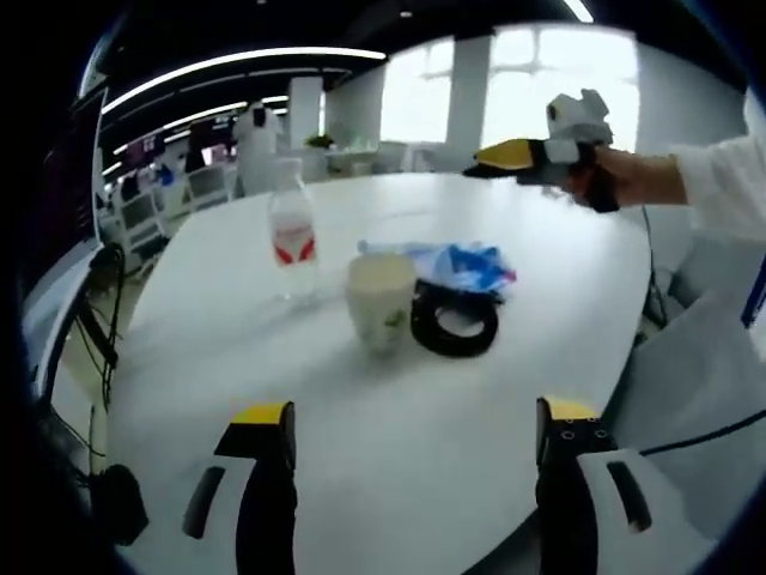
> Any idea how far the white table @ column 395, row 503 is from the pale paper cup @ column 381, row 297 in centimeters? Digits only.
16
> What's the minimum gripper opening that fits around the pale paper cup @ column 381, row 297 in centimeters? Digits only.
5
> What's the real length of the pale paper cup @ column 381, row 297, longest dimension in centimeters? Digits only.
10
> Estimate depth: the pale paper cup @ column 381, row 297. [centimeters] Digits only.
20
